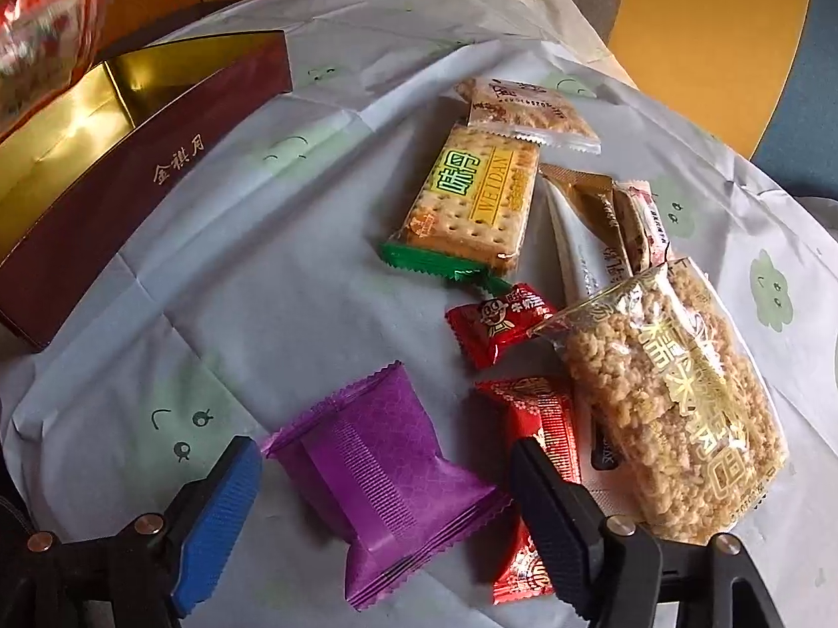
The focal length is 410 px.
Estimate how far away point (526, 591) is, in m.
0.105
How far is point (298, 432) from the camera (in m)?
0.122
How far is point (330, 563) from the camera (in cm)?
11.8
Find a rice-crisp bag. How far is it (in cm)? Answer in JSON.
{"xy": [667, 371], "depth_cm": 11.7}
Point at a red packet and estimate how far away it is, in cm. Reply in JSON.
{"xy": [490, 326], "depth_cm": 15.0}
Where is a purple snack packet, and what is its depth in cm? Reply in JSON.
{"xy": [360, 455], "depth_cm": 11.0}
